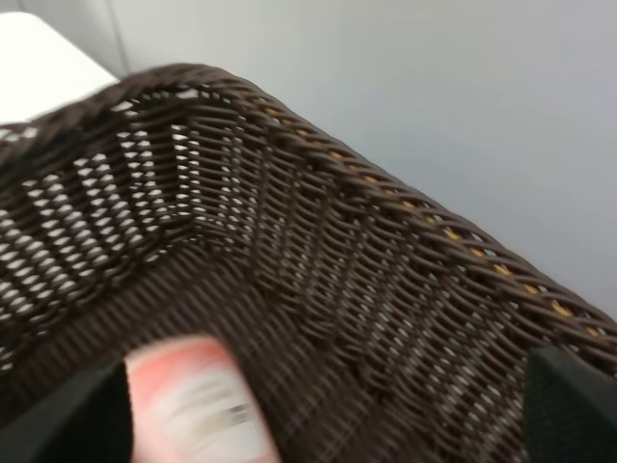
How far to go forward till I'm level with the pink bottle located at 196,412, in cm? 12.5 cm more.
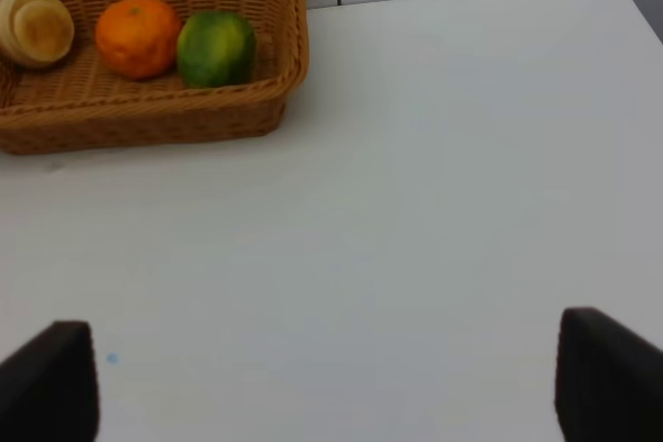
How far to go forward till I'm level with the green fruit located at 217,39, in cm? 44.1 cm more.
